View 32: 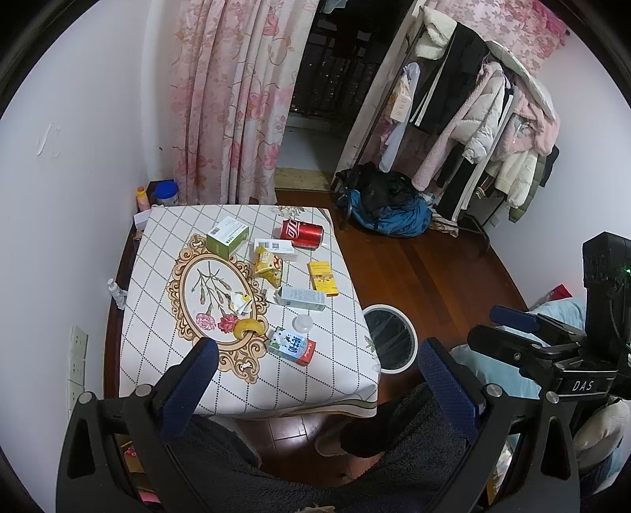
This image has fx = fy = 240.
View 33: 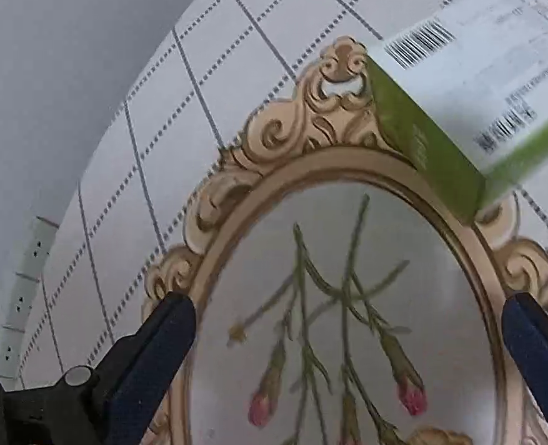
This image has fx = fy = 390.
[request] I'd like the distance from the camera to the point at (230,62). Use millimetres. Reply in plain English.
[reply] Depth: 226mm.
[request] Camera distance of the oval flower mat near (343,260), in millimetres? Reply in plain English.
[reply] The oval flower mat near (343,260) sits about 162mm away.
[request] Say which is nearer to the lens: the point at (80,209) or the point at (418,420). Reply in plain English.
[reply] The point at (418,420) sits closer.
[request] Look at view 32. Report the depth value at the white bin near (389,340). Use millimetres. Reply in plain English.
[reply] About 871mm from the camera.
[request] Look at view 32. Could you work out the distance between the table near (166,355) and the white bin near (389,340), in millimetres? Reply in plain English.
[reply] Estimated: 759mm.
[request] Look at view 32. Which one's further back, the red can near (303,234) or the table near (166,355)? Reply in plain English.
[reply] The red can is deeper.
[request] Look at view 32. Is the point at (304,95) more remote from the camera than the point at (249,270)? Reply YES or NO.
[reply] YES
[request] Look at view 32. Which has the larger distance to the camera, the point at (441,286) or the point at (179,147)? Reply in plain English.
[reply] The point at (441,286) is the farther one.
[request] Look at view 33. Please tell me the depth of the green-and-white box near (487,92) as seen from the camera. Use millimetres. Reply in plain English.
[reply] Depth: 103mm.
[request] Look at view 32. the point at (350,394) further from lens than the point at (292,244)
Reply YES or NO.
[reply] NO
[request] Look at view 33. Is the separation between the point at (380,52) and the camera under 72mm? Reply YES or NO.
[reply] NO
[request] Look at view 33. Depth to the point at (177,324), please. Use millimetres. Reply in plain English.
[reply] I'd say 106mm.
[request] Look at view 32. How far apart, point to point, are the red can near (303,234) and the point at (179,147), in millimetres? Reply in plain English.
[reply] 802mm or so.
